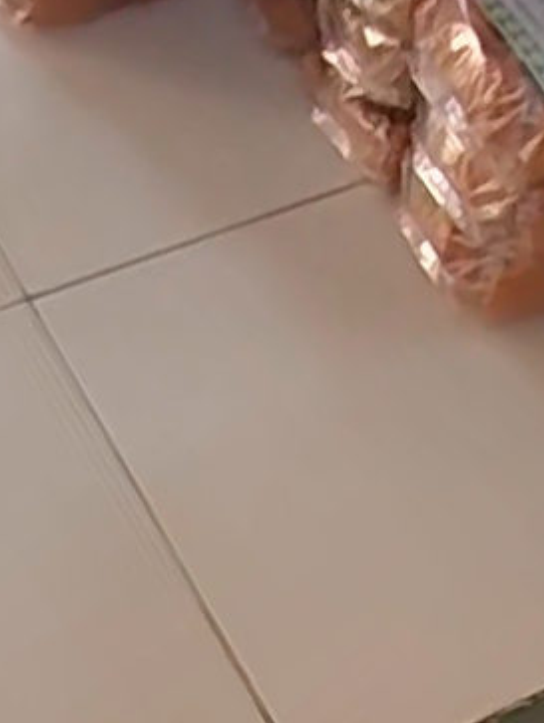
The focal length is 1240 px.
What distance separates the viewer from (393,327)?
2.582 ft

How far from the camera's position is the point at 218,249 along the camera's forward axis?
81.5 cm

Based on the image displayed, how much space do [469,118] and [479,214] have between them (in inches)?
2.37

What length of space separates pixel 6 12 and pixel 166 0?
0.126m

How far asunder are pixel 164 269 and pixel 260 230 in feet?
0.223

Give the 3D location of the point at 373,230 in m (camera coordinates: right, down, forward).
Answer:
(0.068, -0.087, 0.821)

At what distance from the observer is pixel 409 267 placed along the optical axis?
807 mm

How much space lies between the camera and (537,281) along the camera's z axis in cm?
77.2

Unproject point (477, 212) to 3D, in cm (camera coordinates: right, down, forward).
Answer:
(12.1, -8.8, 72.5)

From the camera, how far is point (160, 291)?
32.18 inches

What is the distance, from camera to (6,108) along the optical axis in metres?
1.171

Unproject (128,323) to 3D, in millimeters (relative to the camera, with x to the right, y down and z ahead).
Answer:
(-90, -24, 795)

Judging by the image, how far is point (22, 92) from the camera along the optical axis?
1.146 meters

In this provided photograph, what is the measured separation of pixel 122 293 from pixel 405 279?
0.182m

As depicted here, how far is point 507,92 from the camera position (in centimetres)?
67.9

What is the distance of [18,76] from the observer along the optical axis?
3.720 ft
